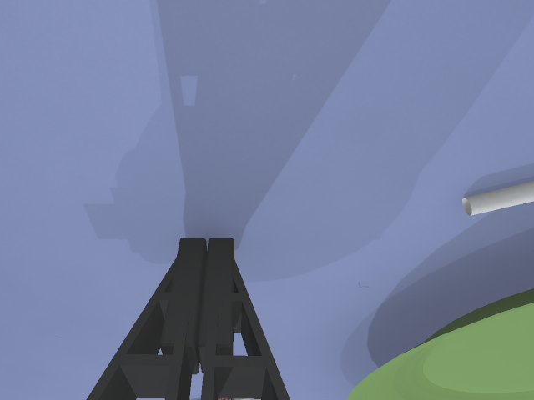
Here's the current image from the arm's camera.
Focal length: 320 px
> Am I, at my fingertips, closer than 8 cm to the plate at (498,352)?
1: No
2: Yes
1
> Relative to my gripper, is the spot at pixel (516,277) on the left or the right?
1: left
2: right
2
> If I wanted my jaws lined up with the spot at pixel (294,312), how far would I slide sideways?
1: left 3.7 cm
2: right 3.7 cm
2
> Is the gripper more to the left than the spot at pixel (493,292) is?
1: Yes
2: No
1
> Robot, how far forward along the tool axis is the spot at pixel (294,312) from your fingertips?
0.6 cm
> What is the depth gap between the gripper fingertips and the spot at pixel (493,292), along the approach direction only?
0.6 cm
